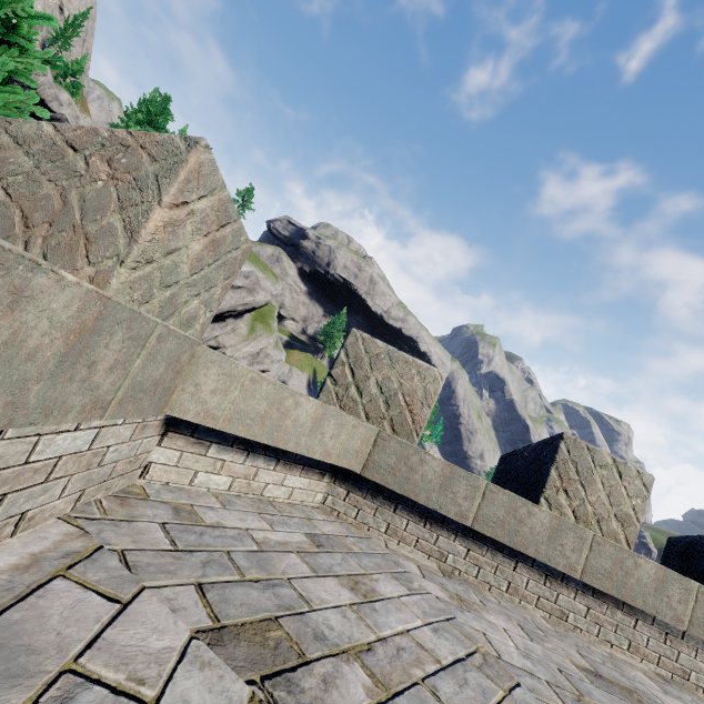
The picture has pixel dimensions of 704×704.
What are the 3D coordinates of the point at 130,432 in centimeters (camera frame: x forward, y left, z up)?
(203, 126, -46)

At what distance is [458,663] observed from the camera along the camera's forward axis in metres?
2.11

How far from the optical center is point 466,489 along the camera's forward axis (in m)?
3.94

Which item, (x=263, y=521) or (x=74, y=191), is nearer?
(x=74, y=191)

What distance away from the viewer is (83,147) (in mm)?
1824

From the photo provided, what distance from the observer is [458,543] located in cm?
397

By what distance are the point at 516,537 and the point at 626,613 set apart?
1546 millimetres

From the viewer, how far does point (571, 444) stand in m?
4.49

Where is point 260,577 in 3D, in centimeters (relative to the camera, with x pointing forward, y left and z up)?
(206, 53, -131)

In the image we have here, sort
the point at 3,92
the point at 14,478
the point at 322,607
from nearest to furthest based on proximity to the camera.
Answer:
the point at 14,478 → the point at 322,607 → the point at 3,92

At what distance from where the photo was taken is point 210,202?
2.20 meters

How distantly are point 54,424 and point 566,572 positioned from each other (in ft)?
15.9

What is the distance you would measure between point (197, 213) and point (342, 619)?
2.48 meters

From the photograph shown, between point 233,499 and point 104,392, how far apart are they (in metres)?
1.74

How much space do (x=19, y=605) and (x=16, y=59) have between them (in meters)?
4.76

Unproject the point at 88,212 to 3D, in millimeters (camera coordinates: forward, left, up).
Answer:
(1779, 1321, 698)

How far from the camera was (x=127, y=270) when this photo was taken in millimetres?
1789

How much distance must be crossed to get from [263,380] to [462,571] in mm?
3142

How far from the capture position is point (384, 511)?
13.0 feet

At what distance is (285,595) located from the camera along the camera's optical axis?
1938 millimetres

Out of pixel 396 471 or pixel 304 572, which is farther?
pixel 396 471

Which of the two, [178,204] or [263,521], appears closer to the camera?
[178,204]

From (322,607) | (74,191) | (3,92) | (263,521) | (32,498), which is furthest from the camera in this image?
(3,92)
